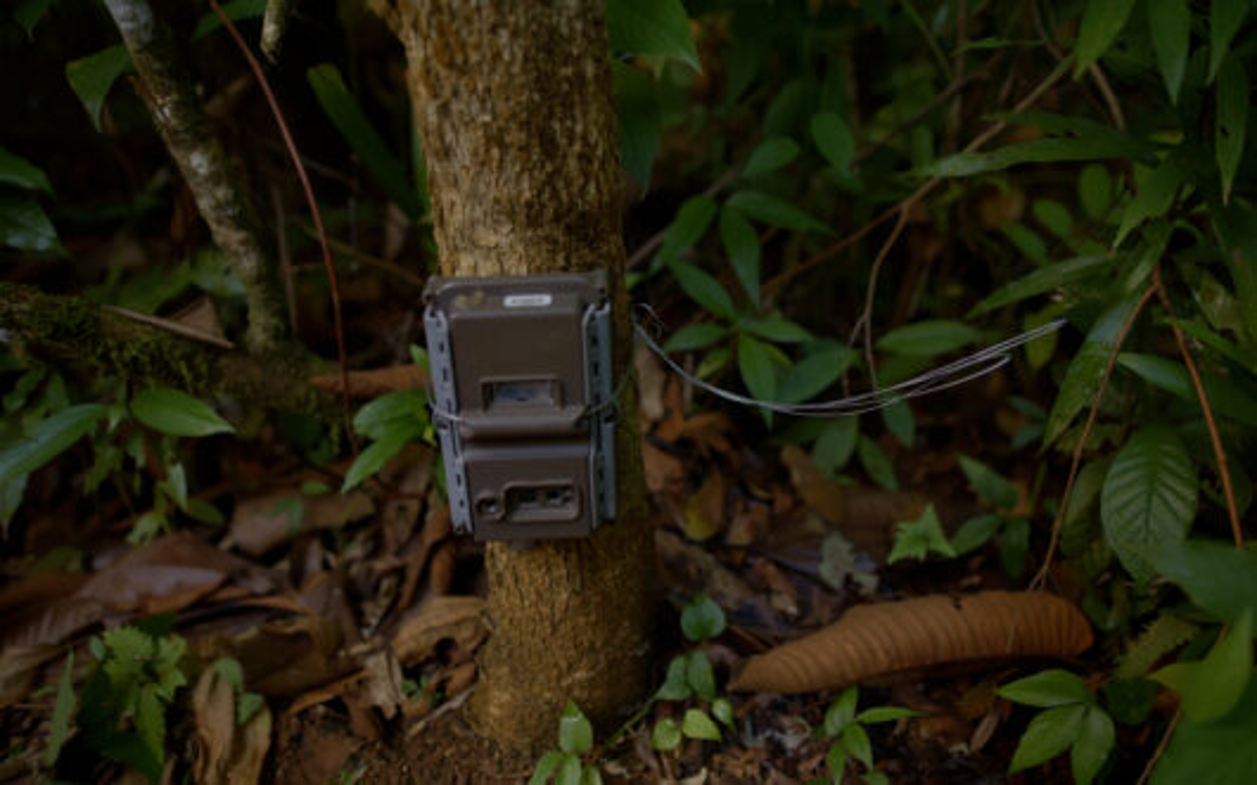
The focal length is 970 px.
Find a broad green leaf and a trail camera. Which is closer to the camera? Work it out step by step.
Broad green leaf: pixel (1032, 155), depth ≈ 56.9 cm
Trail camera: pixel (522, 401), depth ≈ 49.1 cm
Comparison: 49.1 < 56.9
Answer: trail camera
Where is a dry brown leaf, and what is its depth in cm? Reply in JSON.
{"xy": [916, 639], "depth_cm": 63.2}
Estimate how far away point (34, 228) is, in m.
0.673
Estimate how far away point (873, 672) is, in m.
0.623
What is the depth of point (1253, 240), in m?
0.537
